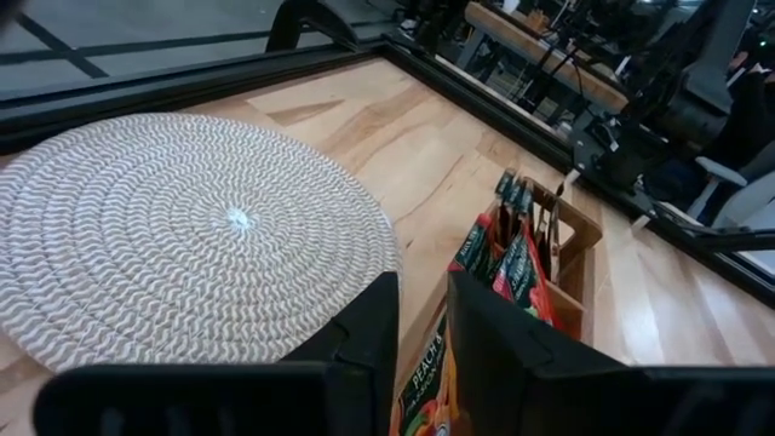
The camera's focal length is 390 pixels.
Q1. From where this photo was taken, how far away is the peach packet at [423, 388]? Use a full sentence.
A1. In camera coordinates, the peach packet at [423, 388] has a depth of 12.6 cm.

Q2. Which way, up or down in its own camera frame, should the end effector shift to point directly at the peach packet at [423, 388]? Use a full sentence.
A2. Judging by the wrist camera, the tool tip reaches alignment with the peach packet at [423, 388] by moving down.

